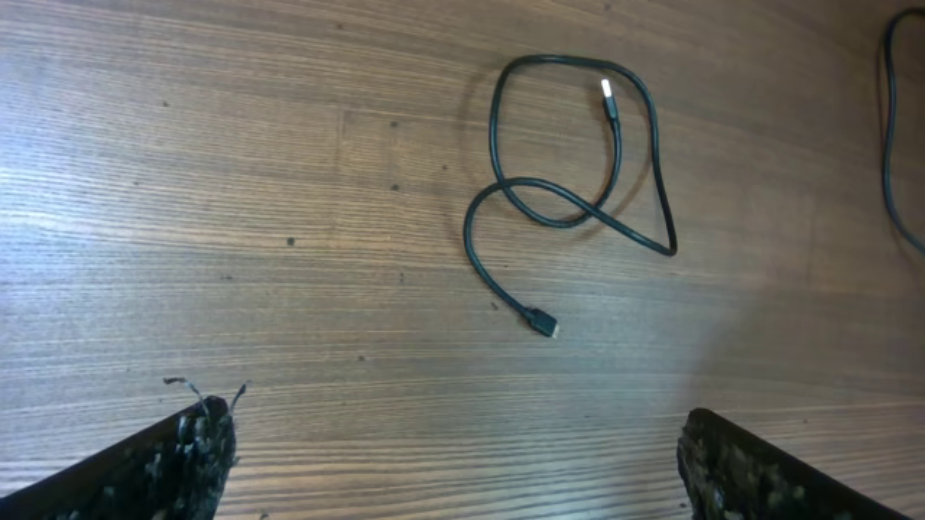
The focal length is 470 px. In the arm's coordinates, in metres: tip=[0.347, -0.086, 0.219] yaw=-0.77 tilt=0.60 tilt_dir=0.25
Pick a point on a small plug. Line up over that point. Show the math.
Small plug: pixel (544, 324)
Where the gripper would land: (344, 325)
Offset right in the picture ~ 0.149 m
Offset up in the picture ~ -0.002 m
Picture right, in the arm's axes = (cos(yaw), sin(yaw)) = (cos(-0.77), sin(-0.77)) = (0.718, -0.696)
Picture up, in the arm's axes = (-sin(yaw), cos(yaw)) = (0.696, 0.718)
Move = offset right * picture right + offset up * picture up = 0.149 * (0.718, -0.696) + (-0.002) * (0.696, 0.718) = (0.106, -0.105) m
Goal = tip + move = (0.347, -0.086) + (0.106, -0.105) = (0.453, -0.191) m
Length of the move = sqrt(0.106**2 + (-0.105)**2) = 0.149 m
Already lined up (within 0.02 m)? 0.149 >= 0.02, so no
